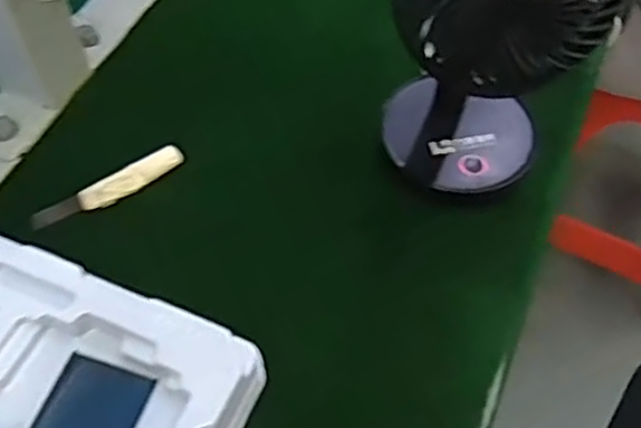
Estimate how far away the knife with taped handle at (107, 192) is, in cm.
40.6
